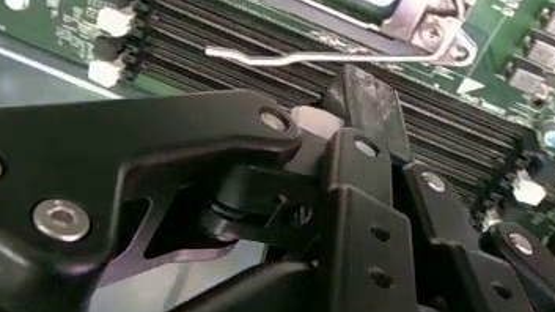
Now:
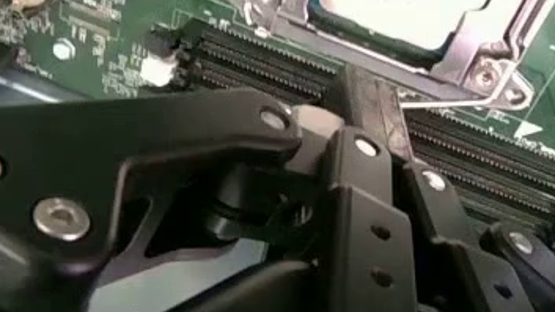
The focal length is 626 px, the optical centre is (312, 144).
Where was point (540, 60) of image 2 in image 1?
[482, 19]
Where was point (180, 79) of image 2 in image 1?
[137, 31]
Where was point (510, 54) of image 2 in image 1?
[455, 12]
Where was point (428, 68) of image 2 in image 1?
[378, 24]
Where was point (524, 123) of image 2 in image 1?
[467, 80]
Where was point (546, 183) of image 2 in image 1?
[487, 138]
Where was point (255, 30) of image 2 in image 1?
out of view
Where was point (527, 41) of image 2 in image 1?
[471, 0]
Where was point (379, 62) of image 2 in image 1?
[332, 17]
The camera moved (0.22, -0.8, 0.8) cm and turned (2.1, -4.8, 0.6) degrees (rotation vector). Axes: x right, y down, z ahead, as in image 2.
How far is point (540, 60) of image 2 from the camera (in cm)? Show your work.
Same point in image 1: (482, 19)
Lens distortion: small
With the camera's turn undone = (482, 19) rotated by (-2.1, 4.8, -0.6) degrees = (537, 38)
Parallax in y = 38 - 60 = -22 px
Pixels from centre = 38 - 144 = -106 px
Depth = (focal length * move down - pixels from centre * move ahead) / parallax = (626 * (-0.8) - (-106) * 0.8) / (-22) = (-500.8 - (-84.8)) / (-22) = -416 / (-22) = 18.9 cm
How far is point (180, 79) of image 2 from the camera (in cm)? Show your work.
Same point in image 1: (137, 31)
Lens distortion: small
With the camera's turn undone = (137, 31) rotated by (-2.1, 4.8, -0.6) degrees = (192, 58)
Parallax in y = 58 - 79 = -21 px
Pixels from centre = 58 - 144 = -86 px
Depth = (focal length * move down - pixels from centre * move ahead) / parallax = (626 * (-0.8) - (-86) * 0.8) / (-21) = (-500.8 - (-68.8)) / (-21) = -432 / (-21) = 20.6 cm
